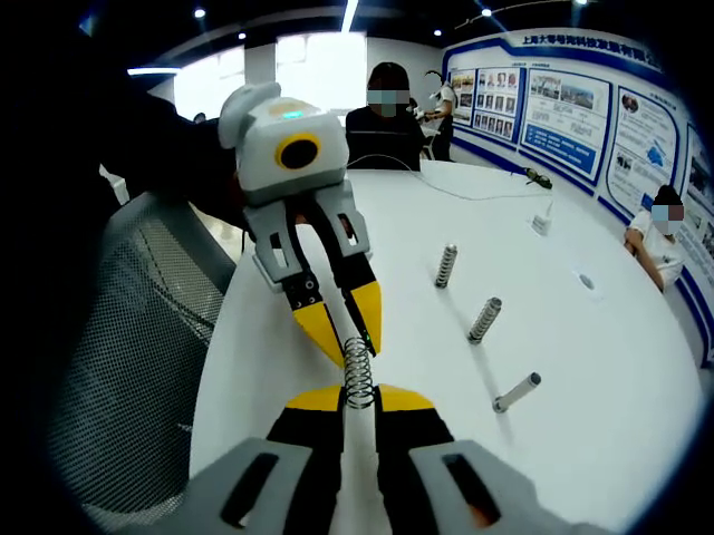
viewer distance to point 235,434 ... 14 centimeters
viewer distance to point 405,399 ... 9 centimeters
point 229,240 camera range ... 174 centimeters
closest between point 353,434 and point 473,115 ... Point 353,434
point 336,87 observed depth ... 322 centimeters
point 504,342 observed depth ... 21 centimeters
